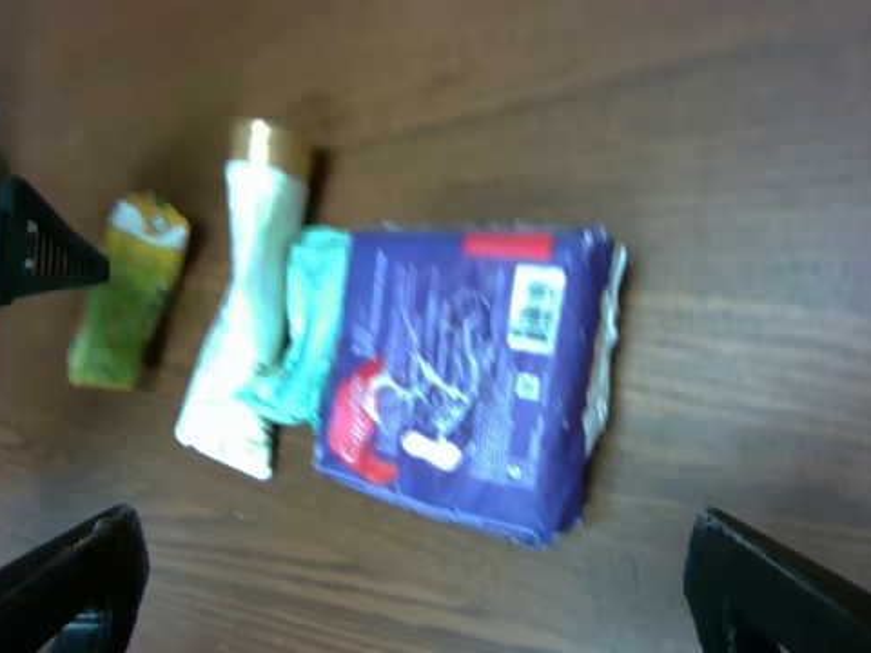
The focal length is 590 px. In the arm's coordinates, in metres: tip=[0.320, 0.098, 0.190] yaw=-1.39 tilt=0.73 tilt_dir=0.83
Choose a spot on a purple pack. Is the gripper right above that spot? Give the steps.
Purple pack: pixel (467, 398)
Going straight down, the gripper lands at: (621, 454)
Gap right in the image: about -0.051 m
Gap up in the image: about 0.025 m
Image right, in the arm's axes = (cos(yaw), sin(yaw)) = (cos(-1.39), sin(-1.39)) = (0.180, -0.984)
Image up, in the arm's axes = (-sin(yaw), cos(yaw)) = (0.984, 0.180)
Move = gap right * image right + gap up * image up = -0.051 * (0.180, -0.984) + 0.025 * (0.984, 0.180) = (0.015, 0.055) m
New position = tip + move = (0.320, 0.098) + (0.015, 0.055) = (0.335, 0.153) m
Length of the move = sqrt(0.015^2 + 0.055^2) = 0.057 m
Lined up (within 0.02 m)? 0.057 >= 0.02, so no
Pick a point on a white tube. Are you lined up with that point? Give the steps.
White tube: pixel (222, 428)
Going straight down, the gripper lands at: (621, 454)
Gap right in the image: about -0.238 m
Gap up in the image: about 0.005 m
Image right, in the arm's axes = (cos(yaw), sin(yaw)) = (cos(-1.39), sin(-1.39)) = (0.180, -0.984)
Image up, in the arm's axes = (-sin(yaw), cos(yaw)) = (0.984, 0.180)
Move = gap right * image right + gap up * image up = -0.238 * (0.180, -0.984) + 0.005 * (0.984, 0.180) = (-0.038, 0.235) m
New position = tip + move = (0.320, 0.098) + (-0.038, 0.235) = (0.282, 0.333) m
Length of the move = sqrt((-0.038)^2 + 0.235^2) = 0.238 m
Lined up (within 0.02 m)? 0.238 >= 0.02, so no
